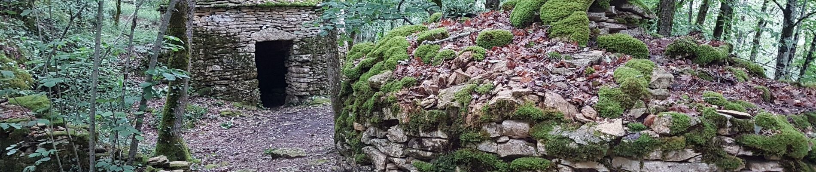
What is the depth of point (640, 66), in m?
3.791
